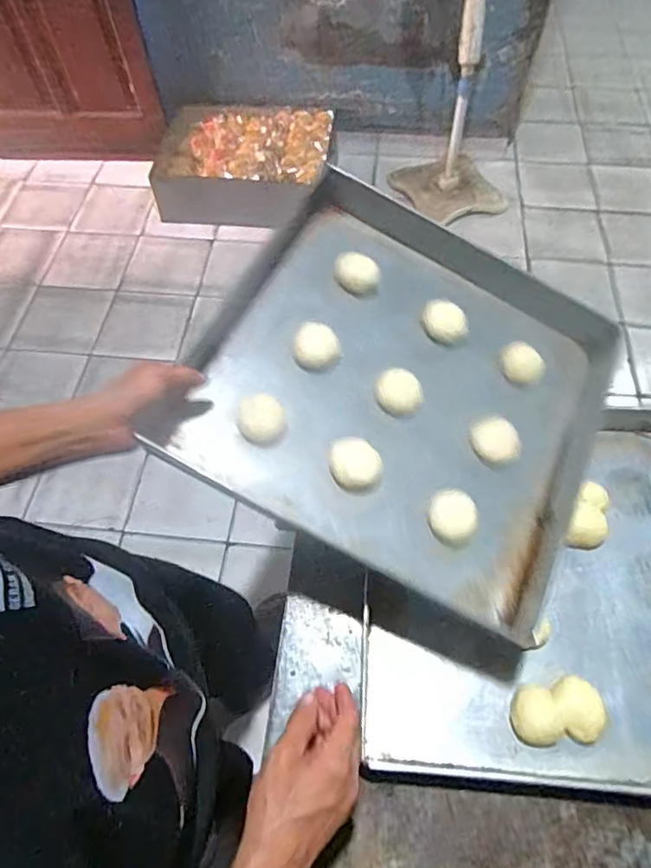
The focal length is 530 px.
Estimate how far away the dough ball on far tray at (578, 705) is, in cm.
59.5
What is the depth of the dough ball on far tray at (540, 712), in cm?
59.6
